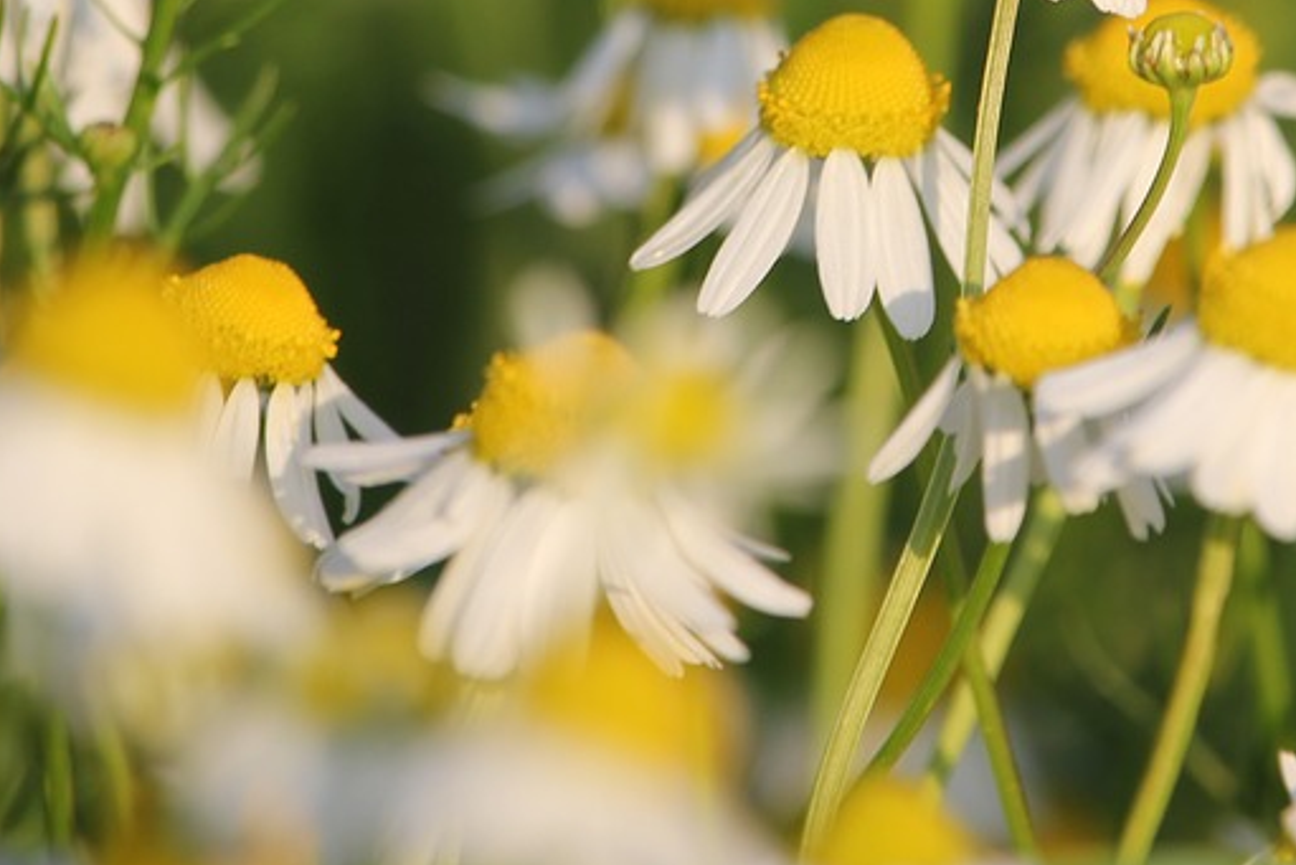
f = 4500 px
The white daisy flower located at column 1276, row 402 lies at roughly 18.0cm from the camera.
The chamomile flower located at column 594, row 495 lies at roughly 17.2cm from the camera.
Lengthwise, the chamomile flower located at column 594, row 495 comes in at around 2.0cm.
